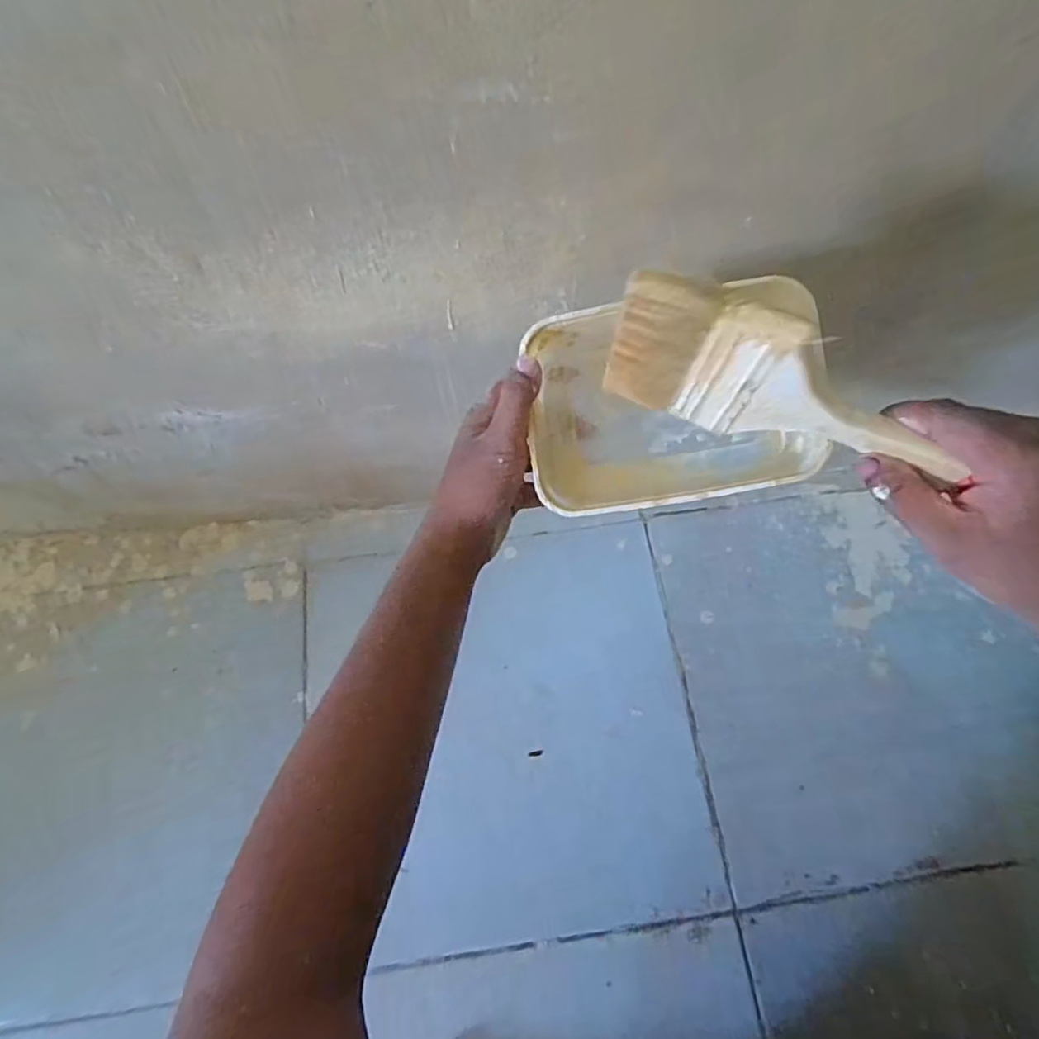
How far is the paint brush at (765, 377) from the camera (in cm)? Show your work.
Edge pixels: (613, 333), (968, 472)
True size across the view ≈ 18.8 cm
Size in the image = √((968 - 613)² + (472 - 333)²) = 381 px
Focal length ≈ 610 px
Distance from the camera = focal length × true size / size in the image = 610 × 18.8 / 381 = 30.1 cm
